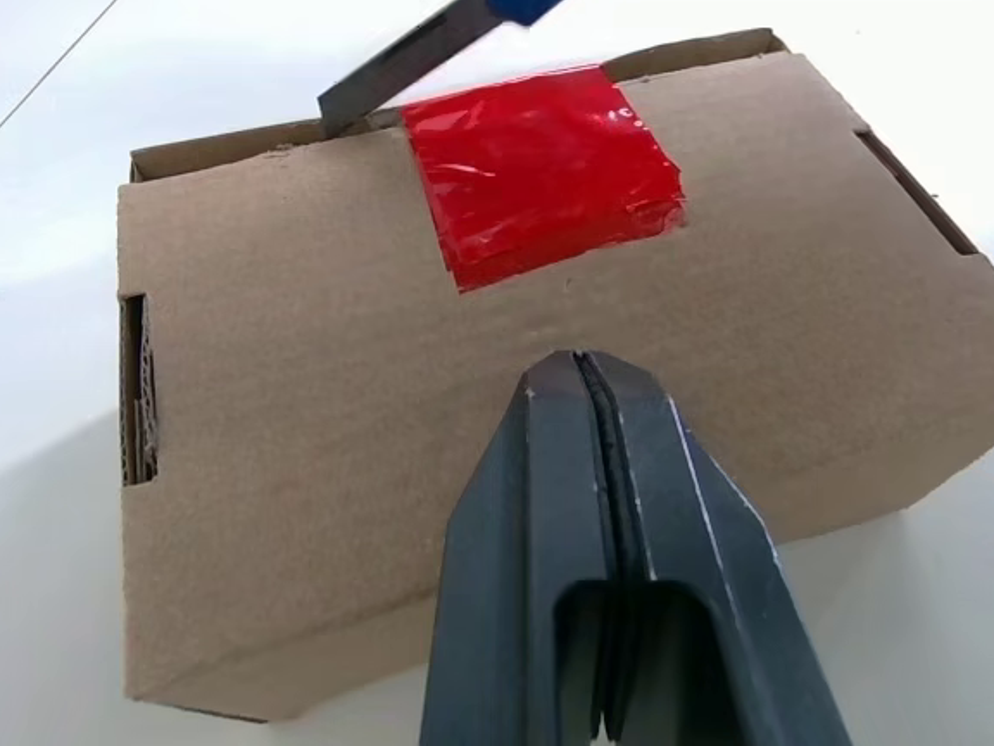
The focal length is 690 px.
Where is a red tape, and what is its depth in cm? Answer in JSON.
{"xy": [542, 168], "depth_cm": 12.8}
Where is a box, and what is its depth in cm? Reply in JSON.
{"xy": [316, 387], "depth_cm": 10.3}
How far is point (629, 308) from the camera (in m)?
0.112
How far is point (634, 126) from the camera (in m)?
0.135
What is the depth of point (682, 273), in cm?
11.6
